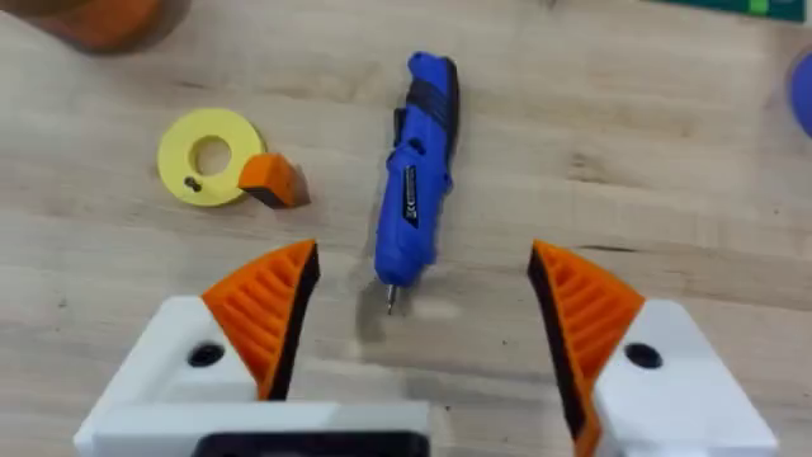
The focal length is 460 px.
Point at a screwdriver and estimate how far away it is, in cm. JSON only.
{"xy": [426, 118], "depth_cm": 38.8}
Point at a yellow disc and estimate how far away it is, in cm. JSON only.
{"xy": [207, 125], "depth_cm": 40.5}
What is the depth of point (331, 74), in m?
0.43
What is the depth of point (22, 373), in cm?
38.3
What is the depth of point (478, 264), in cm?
40.6
